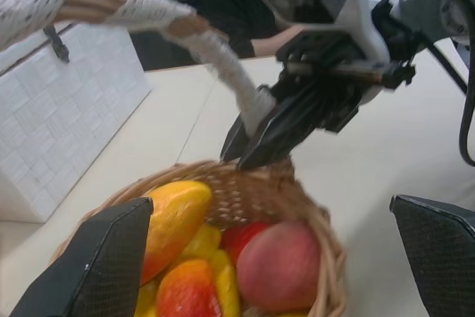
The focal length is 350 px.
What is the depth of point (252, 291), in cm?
23.2
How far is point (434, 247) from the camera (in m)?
0.08
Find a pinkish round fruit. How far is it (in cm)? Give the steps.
Pixel: (278, 266)
Edges: (278, 223), (278, 312)
Apparent span = 312 - 223 = 89 px
Real span: about 6.0 cm
Depth = focal length * real span / apparent span = 350 * 6.0 / 89 = 23.6 cm
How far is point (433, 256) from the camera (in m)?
0.08
